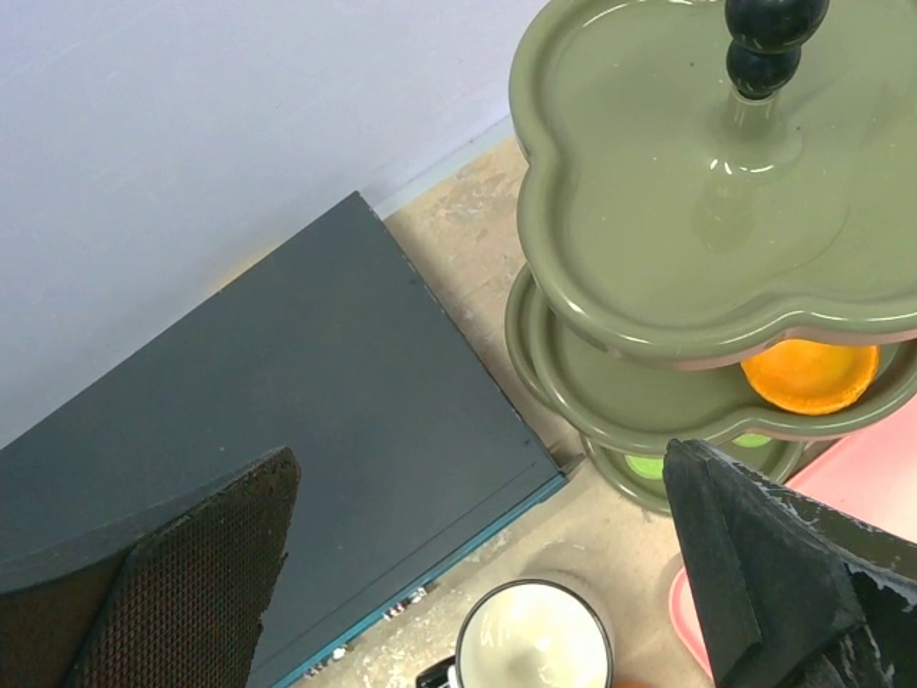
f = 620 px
**Question:** If the photo were rotated 180 degrees, would the shiny black knob seen at (774, 39) be to the left or right of the white mug seen at (533, 644)?
A) right B) left
**Answer:** B

**Question:** Which way, left or right, should you tell someone standing in front of the camera and facing it to turn so the shiny black knob seen at (774, 39) is straight ahead?
A) right B) left
**Answer:** B

**Question:** If a scanner read this picture from top to bottom, which of the shiny black knob seen at (774, 39) or the white mug seen at (533, 644) would get scanned first?
A) the white mug B) the shiny black knob
**Answer:** B

**Question:** With fake shallow focus locked on the nearest part of the scene, which of the shiny black knob seen at (774, 39) or the white mug seen at (533, 644) would look softer?
A) the shiny black knob B) the white mug
**Answer:** B

